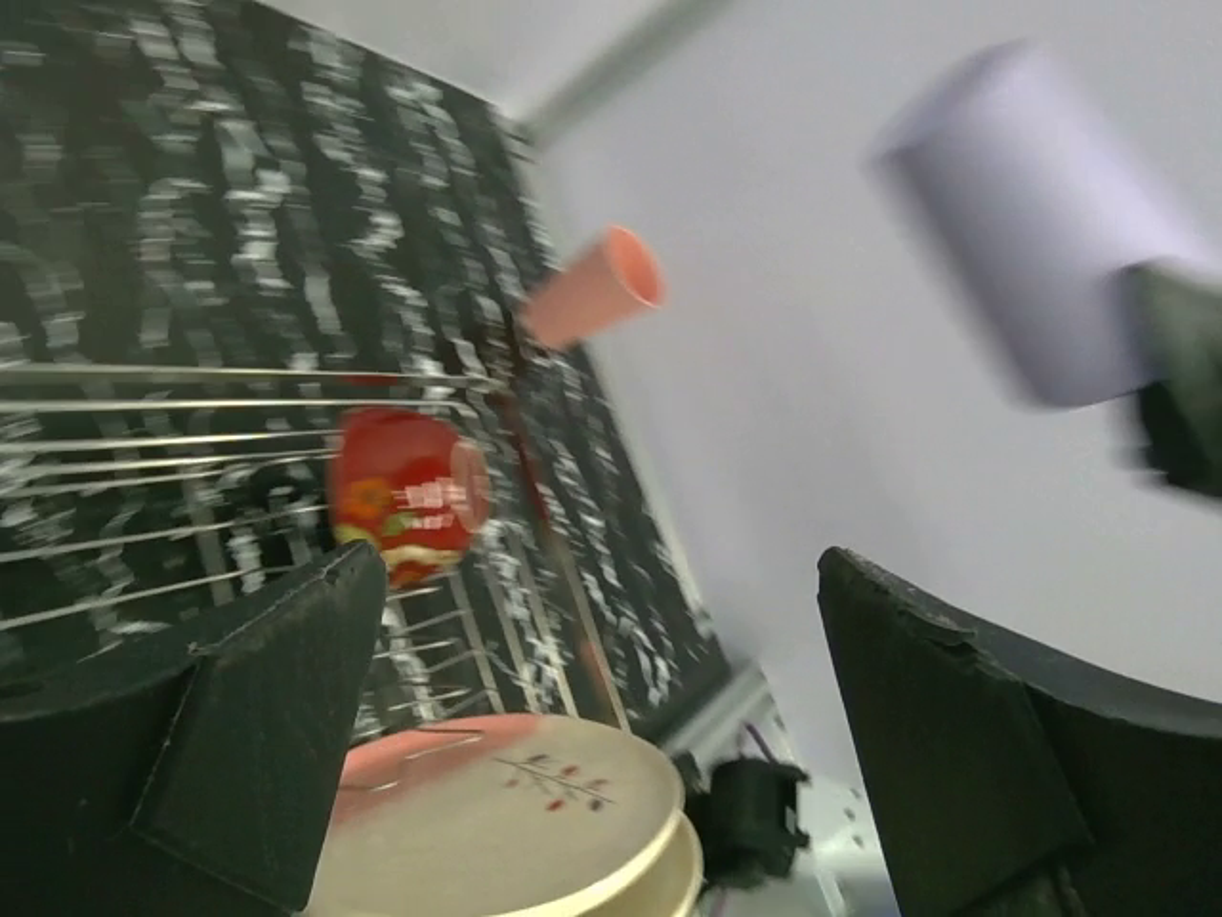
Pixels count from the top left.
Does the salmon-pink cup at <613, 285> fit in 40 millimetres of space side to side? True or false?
false

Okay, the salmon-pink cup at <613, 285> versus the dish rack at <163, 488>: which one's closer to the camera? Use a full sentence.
Of the salmon-pink cup at <613, 285> and the dish rack at <163, 488>, the one in front from the camera's view is the dish rack.

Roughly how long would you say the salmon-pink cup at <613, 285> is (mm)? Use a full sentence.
The overall length of the salmon-pink cup at <613, 285> works out to 146 millimetres.

